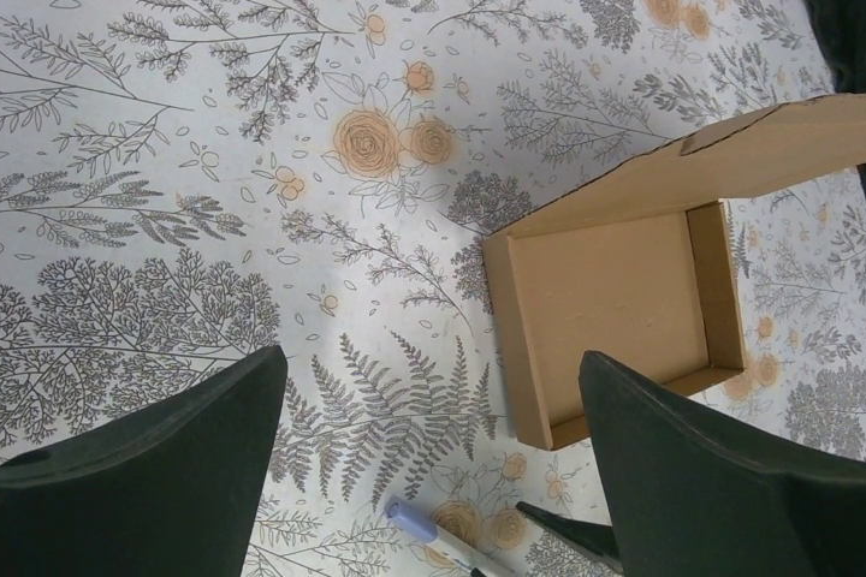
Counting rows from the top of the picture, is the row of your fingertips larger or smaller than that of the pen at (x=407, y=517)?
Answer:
smaller
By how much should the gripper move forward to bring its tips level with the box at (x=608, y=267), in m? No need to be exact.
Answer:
0.17 metres
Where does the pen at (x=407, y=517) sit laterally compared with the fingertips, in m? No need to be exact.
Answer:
left by 0.02 metres
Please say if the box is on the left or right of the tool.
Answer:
right
